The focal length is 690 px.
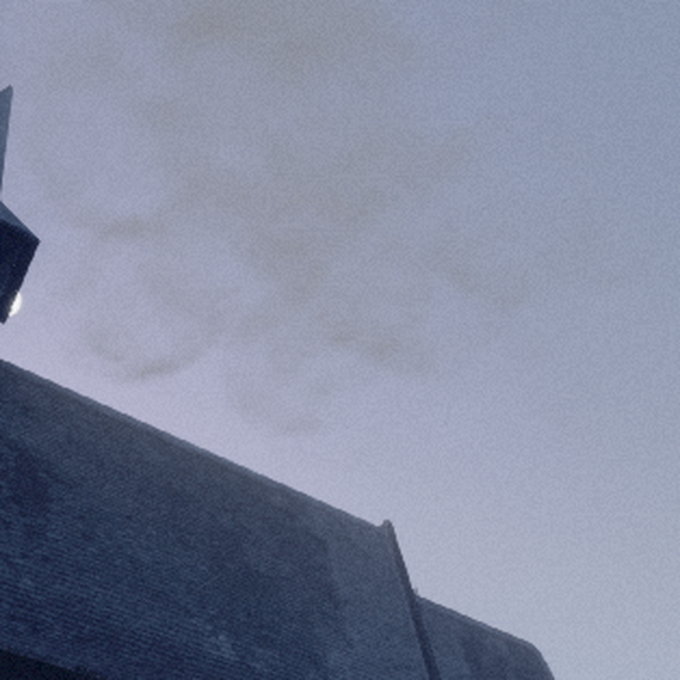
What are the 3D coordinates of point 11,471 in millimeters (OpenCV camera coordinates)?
(-6572, 2619, 12867)

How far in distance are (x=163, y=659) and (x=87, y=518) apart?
3384mm

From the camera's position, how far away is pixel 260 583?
580 inches

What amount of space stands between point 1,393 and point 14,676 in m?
6.89

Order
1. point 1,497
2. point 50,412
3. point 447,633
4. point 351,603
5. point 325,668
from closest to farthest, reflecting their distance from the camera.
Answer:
point 1,497 → point 325,668 → point 50,412 → point 351,603 → point 447,633

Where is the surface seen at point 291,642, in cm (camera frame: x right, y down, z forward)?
(-102, 642, 1376)

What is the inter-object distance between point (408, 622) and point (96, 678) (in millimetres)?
9174

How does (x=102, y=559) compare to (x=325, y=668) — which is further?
(x=325, y=668)

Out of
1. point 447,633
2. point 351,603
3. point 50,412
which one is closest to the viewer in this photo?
point 50,412

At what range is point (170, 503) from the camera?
49.5 feet

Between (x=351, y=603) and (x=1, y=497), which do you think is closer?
(x=1, y=497)

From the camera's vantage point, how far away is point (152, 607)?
12.2 metres

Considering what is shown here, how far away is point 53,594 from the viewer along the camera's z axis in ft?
36.1

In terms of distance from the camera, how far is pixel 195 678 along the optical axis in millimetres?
11351

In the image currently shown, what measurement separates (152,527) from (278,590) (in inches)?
127

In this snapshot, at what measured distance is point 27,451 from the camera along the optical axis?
13.6 m

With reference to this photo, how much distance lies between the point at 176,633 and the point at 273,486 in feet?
21.8

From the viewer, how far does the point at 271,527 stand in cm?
1673

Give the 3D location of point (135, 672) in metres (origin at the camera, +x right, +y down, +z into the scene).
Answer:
(-3.44, 5.62, 10.54)

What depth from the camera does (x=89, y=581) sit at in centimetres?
1175

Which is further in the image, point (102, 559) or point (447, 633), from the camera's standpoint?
point (447, 633)

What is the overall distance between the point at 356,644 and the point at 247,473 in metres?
5.38

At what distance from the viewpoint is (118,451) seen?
50.8 feet
